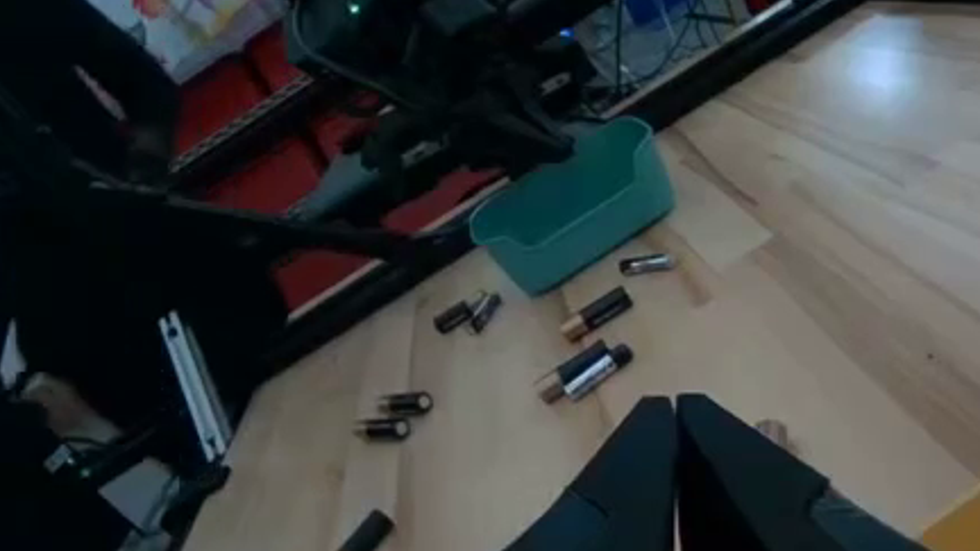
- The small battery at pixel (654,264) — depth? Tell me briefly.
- About 48.5 cm.
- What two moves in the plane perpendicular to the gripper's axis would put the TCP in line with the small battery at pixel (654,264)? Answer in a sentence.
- Move the gripper 2.2 cm right and 9.5 cm down.
